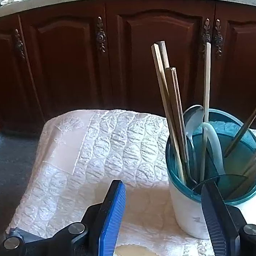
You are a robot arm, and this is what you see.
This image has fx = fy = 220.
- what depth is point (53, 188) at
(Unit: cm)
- 35.4 centimetres.
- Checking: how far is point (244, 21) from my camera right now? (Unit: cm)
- 66.2 centimetres.
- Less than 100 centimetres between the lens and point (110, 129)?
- Yes.
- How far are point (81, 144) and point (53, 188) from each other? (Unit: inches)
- 3.8 inches.
